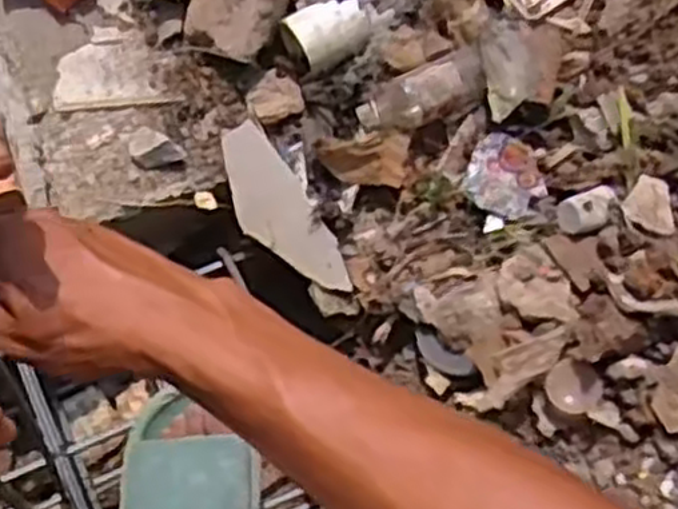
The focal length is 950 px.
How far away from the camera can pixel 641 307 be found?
765 millimetres

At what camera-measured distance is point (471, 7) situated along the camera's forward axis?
35.56 inches

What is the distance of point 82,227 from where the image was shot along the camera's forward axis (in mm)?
426

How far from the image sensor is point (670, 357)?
2.553ft

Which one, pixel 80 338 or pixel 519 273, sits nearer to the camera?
pixel 80 338

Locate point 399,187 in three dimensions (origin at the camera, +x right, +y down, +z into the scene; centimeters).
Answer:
(5.6, -6.2, 88.3)

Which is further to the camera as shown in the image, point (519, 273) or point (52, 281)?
point (519, 273)

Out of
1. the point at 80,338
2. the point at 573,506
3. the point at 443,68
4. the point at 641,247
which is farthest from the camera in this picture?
the point at 443,68

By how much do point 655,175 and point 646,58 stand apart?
0.400 ft

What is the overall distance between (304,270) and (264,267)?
0.169ft

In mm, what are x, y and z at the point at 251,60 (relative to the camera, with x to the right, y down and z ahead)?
(-87, -191, 931)

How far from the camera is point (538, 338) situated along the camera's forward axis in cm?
82.1

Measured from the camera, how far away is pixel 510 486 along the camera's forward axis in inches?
13.09

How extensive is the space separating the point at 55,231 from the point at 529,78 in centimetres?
55.9

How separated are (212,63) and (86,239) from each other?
1.873 feet

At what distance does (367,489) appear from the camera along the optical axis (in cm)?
35.3

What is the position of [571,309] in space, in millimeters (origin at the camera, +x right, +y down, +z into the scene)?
(196, 46, 816)

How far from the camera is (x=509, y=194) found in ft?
2.905

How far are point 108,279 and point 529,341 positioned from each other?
49.4 cm

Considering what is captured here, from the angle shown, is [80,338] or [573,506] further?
[80,338]

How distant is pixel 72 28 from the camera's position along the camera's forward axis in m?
0.989

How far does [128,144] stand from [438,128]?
308 mm

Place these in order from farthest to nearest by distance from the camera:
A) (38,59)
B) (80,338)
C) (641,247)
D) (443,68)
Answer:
(38,59), (443,68), (641,247), (80,338)
